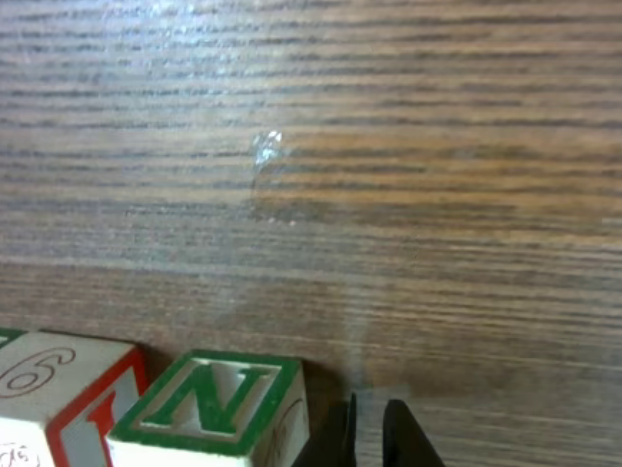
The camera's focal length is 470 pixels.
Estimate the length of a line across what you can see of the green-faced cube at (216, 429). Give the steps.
True span: about 3.9 cm
Opposite edges: (113, 429), (308, 429)
Apparent span = 308 - 113 = 195 px
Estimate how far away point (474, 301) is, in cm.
9.2
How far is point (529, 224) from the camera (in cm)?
8.5
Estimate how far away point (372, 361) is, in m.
0.102
